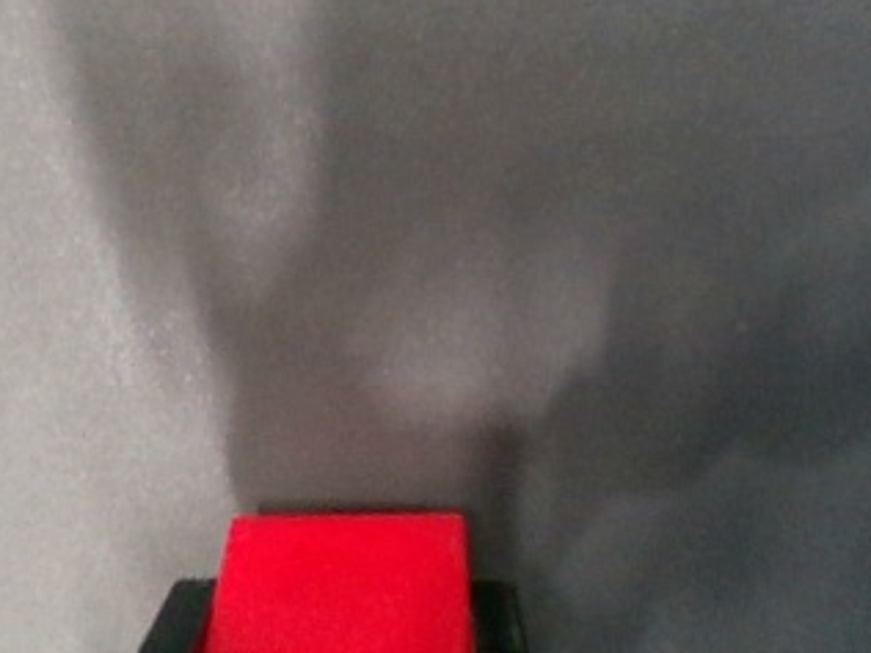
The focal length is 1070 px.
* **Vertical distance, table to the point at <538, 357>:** 0 in
